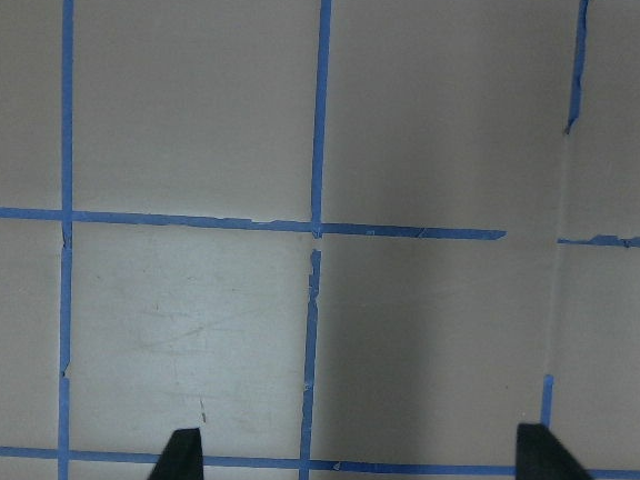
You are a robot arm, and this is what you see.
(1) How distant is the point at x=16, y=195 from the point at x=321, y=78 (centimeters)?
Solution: approximately 31 cm
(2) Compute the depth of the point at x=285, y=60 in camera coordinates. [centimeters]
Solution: approximately 49 cm
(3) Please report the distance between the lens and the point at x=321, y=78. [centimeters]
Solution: approximately 49 cm
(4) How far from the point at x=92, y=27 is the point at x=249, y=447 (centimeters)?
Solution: approximately 43 cm
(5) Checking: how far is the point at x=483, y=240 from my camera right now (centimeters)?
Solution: approximately 51 cm
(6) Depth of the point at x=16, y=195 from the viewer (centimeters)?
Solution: approximately 49 cm
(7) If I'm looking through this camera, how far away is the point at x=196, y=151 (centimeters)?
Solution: approximately 50 cm
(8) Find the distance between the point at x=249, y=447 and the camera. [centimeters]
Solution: approximately 51 cm
